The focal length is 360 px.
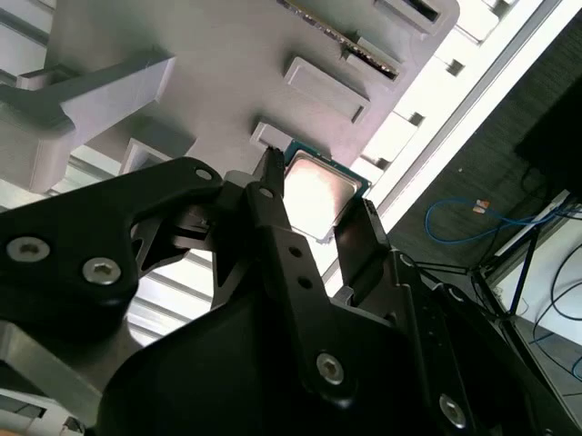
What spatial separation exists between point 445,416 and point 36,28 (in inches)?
11.96

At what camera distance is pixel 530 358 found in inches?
36.87

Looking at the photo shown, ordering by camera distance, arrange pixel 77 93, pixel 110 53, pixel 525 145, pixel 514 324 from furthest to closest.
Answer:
pixel 525 145 → pixel 514 324 → pixel 110 53 → pixel 77 93

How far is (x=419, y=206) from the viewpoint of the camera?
126.3 centimetres

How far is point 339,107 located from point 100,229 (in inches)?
7.58

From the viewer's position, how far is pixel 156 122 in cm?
25.6

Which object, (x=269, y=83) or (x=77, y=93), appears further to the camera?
(x=269, y=83)

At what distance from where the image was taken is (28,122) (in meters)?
0.116

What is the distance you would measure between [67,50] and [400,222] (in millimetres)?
1206

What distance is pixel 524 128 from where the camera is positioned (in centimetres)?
109.4

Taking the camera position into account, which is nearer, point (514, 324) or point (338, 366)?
point (338, 366)

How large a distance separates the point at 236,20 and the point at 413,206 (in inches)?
45.12

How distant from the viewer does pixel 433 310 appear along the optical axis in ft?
0.308

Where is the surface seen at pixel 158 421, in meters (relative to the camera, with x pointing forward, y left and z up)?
(0.051, 0.019, -0.029)

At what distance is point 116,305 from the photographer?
6.3cm

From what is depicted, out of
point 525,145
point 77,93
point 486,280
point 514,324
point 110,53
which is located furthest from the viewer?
point 486,280

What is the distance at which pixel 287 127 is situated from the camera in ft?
0.832

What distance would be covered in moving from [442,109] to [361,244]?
0.162m

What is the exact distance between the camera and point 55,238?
0.067m

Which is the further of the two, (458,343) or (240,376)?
(458,343)

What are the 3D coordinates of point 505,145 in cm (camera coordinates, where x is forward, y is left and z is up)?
(112.7, -67.9, 22.2)

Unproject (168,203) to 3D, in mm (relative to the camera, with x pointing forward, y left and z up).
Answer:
(92, 31, 3)

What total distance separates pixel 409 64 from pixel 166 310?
0.311 metres
